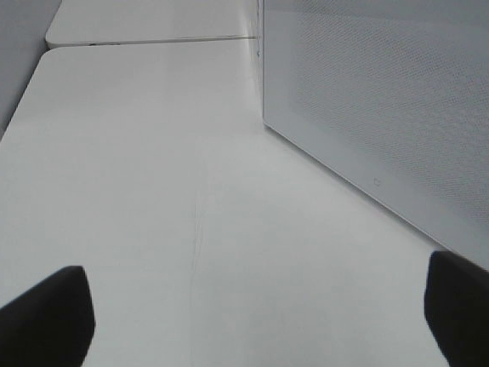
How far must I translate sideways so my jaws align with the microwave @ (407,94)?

Right 0.126 m

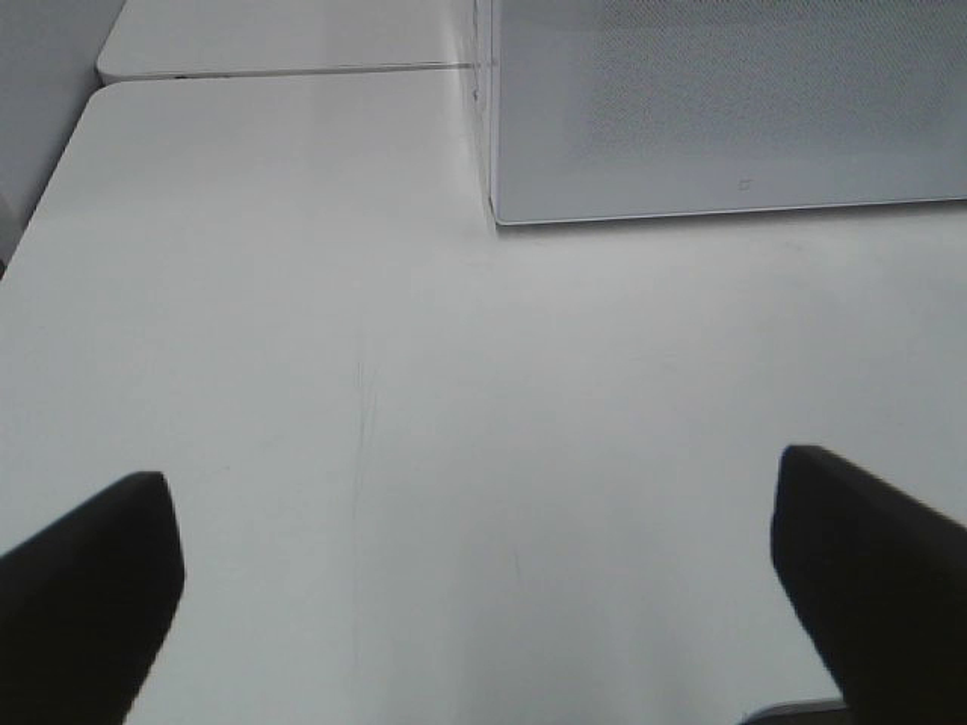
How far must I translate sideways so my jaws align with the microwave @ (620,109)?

Right 0.095 m

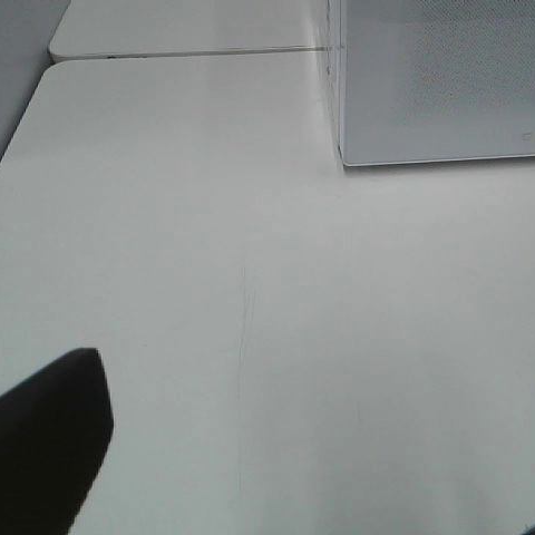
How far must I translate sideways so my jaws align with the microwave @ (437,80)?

Right 0.097 m

